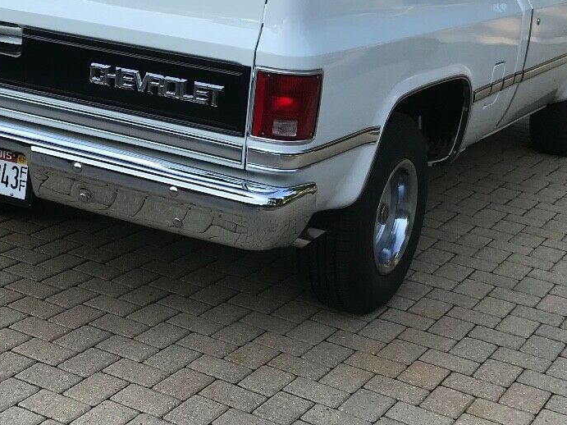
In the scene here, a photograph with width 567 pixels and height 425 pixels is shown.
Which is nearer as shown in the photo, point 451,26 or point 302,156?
point 302,156

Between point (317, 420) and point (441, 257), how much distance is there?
6.33 ft

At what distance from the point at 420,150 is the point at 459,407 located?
1.17 meters

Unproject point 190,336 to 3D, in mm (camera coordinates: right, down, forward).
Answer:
(-381, 506, 4673)

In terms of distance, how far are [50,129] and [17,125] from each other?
0.15 metres

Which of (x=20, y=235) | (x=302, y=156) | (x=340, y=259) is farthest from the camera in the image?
(x=20, y=235)

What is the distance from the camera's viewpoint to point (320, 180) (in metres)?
4.07

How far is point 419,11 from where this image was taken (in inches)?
179

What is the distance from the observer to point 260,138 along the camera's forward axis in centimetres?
383

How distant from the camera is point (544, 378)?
181 inches

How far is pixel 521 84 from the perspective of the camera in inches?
236

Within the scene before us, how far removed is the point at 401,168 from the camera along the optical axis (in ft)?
16.0

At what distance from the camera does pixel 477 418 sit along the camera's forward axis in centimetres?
422

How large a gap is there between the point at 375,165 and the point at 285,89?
0.90m

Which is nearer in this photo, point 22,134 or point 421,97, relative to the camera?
point 22,134

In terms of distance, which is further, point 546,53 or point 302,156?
point 546,53

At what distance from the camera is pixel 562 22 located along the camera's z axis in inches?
254

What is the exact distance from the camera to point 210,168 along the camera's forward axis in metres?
3.96

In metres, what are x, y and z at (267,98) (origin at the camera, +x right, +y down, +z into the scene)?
(-0.05, -0.38, 3.78)

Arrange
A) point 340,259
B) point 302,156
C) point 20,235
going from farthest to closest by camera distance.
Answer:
point 20,235 → point 340,259 → point 302,156

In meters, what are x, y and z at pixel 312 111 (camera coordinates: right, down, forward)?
(0.10, -0.34, 3.84)

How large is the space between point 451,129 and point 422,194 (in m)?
0.41

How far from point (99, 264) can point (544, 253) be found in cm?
233
